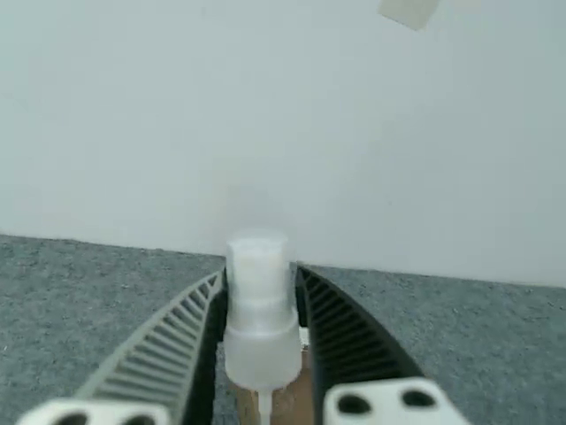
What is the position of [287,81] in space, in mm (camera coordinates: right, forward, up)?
(6, 431, 145)

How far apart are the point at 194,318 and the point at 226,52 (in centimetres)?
36.5

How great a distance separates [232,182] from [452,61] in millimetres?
291

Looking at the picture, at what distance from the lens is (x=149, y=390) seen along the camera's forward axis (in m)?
0.08

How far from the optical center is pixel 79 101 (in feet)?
1.42

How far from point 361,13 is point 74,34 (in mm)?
283

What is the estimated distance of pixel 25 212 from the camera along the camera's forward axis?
1.678 feet

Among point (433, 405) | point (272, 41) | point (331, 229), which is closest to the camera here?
point (433, 405)

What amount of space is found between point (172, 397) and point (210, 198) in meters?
0.46

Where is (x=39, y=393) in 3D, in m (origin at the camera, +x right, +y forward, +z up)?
(-0.196, 0.322, -0.143)

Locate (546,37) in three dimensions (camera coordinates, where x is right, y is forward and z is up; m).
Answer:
(0.281, 0.422, 0.189)

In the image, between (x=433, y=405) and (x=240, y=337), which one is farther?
(x=240, y=337)

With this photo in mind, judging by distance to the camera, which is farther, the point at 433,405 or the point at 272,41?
the point at 272,41

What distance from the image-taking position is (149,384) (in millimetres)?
80

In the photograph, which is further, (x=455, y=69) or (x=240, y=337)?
(x=455, y=69)

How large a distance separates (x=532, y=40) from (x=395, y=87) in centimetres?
14.8

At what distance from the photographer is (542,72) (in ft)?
1.45

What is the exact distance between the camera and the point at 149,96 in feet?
1.42

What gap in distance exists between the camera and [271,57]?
1.358ft

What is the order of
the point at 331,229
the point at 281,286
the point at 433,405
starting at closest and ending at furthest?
the point at 433,405, the point at 281,286, the point at 331,229

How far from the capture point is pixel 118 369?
8.5 centimetres

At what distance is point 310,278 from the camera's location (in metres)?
0.12

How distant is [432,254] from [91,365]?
0.47 metres
